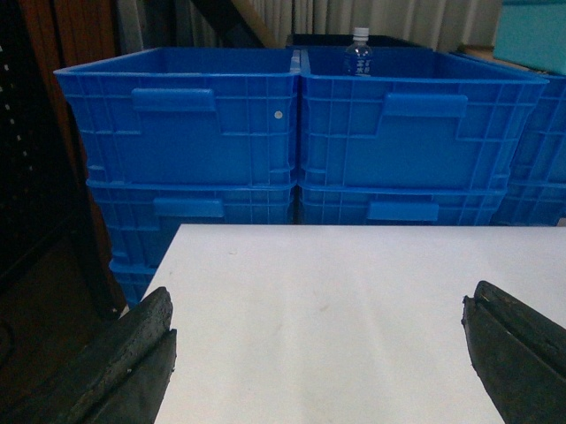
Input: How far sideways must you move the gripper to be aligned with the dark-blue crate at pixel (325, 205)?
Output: To be in line with the dark-blue crate at pixel (325, 205), the fingertips should slide 1.8 inches right.
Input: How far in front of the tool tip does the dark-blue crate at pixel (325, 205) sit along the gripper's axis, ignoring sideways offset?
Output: The forward distance from the fingertips along the approach axis to the dark-blue crate at pixel (325, 205) is 16.0 inches.
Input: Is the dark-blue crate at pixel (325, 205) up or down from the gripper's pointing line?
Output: To aim directly at the dark-blue crate at pixel (325, 205), the end effector must shift, in its own frame, down.
